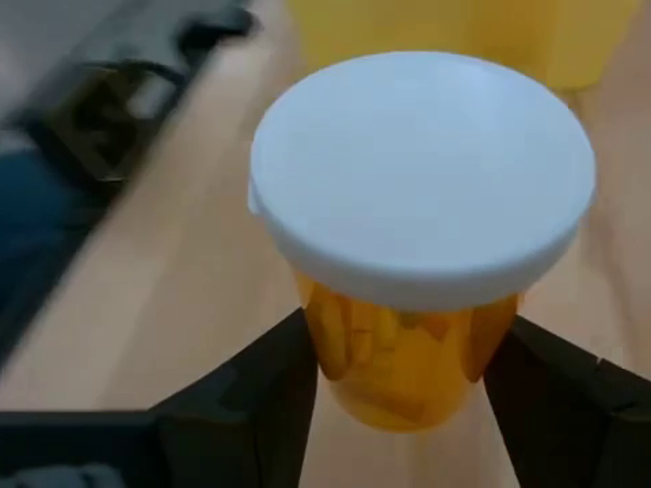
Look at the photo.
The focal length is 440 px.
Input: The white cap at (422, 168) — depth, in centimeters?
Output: 5.5 centimeters
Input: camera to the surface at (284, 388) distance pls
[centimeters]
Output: 7.3 centimeters
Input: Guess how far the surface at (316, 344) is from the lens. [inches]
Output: 3.4 inches
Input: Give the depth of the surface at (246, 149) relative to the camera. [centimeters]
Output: 24.2 centimeters
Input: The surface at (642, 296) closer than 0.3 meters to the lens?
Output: yes
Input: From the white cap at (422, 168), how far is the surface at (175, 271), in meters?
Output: 0.161 meters
